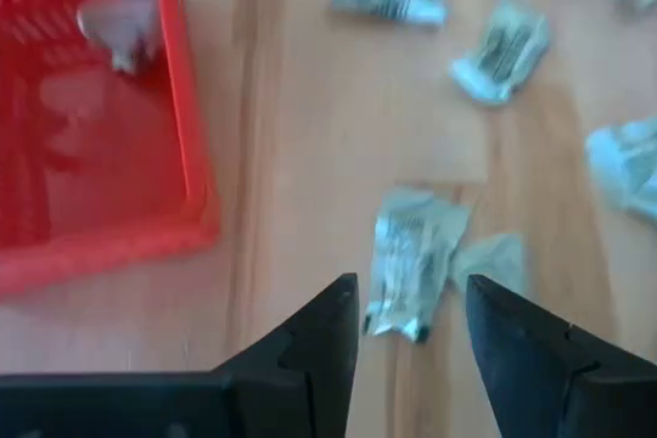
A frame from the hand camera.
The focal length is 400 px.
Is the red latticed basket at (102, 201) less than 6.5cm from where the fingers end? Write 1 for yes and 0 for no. 0
